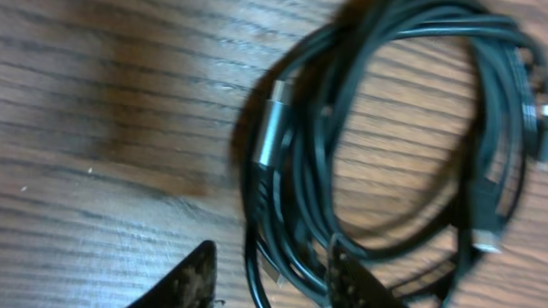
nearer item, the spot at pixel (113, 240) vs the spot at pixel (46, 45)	The spot at pixel (46, 45)
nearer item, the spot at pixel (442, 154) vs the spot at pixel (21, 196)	The spot at pixel (21, 196)
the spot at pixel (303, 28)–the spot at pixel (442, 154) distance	95 mm
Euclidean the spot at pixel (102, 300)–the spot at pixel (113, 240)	26 mm
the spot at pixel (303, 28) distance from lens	108 mm
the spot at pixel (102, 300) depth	114 mm
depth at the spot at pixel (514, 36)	121 mm
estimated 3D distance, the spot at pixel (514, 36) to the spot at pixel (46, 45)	171 mm
